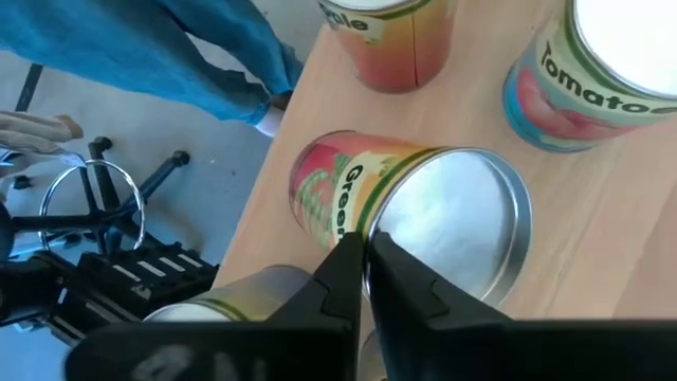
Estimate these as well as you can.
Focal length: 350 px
(1) If the image were displayed upside down on a monitor, which of the shiny can near (x=440, y=196) or the tomato-labelled can near (x=590, y=86) would a viewer see further down the screen?
Options: the shiny can | the tomato-labelled can
Solution: the tomato-labelled can
(2) If the photo were cut along a vertical line running between the shiny can near (x=440, y=196) and the tomato-labelled can near (x=590, y=86), which piece would hold the tomato-labelled can near (x=590, y=86), the left or right one?
Options: left | right
Solution: right
(3) If you pan a magnifier downward starting at the photo's top edge, which of the tomato-labelled can near (x=590, y=86) or the shiny can near (x=440, y=196) does it pass over first?
Options: the shiny can | the tomato-labelled can
Solution: the tomato-labelled can
(4) After a left-right flip of the image, is the tomato-labelled can near (x=590, y=86) to the left or right of the shiny can near (x=440, y=196)?
Options: right | left
Solution: left
